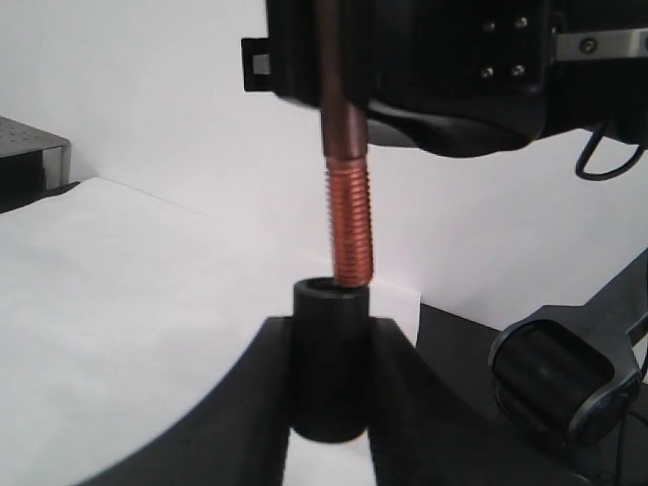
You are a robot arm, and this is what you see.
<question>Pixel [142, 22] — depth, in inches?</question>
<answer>28.2</answer>
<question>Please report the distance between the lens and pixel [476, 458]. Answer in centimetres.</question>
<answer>6.5</answer>
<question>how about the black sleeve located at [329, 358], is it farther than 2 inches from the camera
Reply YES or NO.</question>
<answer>YES</answer>
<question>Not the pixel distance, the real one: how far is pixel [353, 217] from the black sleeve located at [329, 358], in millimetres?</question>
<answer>30</answer>
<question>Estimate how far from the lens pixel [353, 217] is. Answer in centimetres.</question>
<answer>10.7</answer>
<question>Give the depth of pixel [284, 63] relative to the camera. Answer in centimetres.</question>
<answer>10.3</answer>
